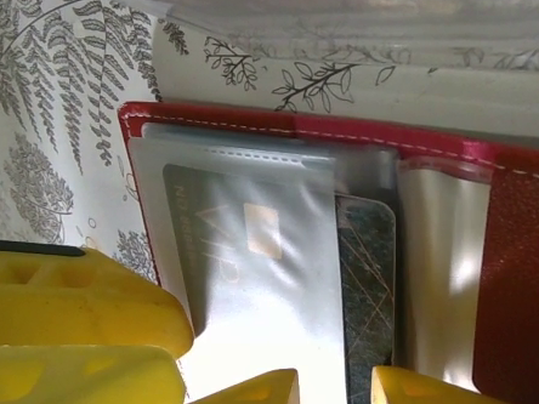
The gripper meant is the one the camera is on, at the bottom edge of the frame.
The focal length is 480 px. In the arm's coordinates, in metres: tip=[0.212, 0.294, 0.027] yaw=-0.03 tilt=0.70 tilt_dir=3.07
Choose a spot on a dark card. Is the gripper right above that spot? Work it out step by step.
Dark card: at (367, 271)
Spot straight below the gripper: (359, 370)
Gap right in the picture ≈ 0.001 m
Gap up in the picture ≈ 0.024 m
Picture right, in the arm's axes = (cos(yaw), sin(yaw)) = (cos(-0.03), sin(-0.03)) = (1.000, -0.030)
Picture up, in the arm's axes = (-sin(yaw), cos(yaw)) = (0.030, 1.000)
Move = gap right * picture right + gap up * picture up = 0.001 * (1.000, -0.030) + 0.024 * (0.030, 1.000) = (0.002, 0.024) m
Goal = tip + move = (0.212, 0.294) + (0.002, 0.024) = (0.214, 0.318) m
Length of the move = sqrt(0.002^2 + 0.024^2) = 0.024 m
Lined up (within 0.02 m)? 0.024 >= 0.02, so no
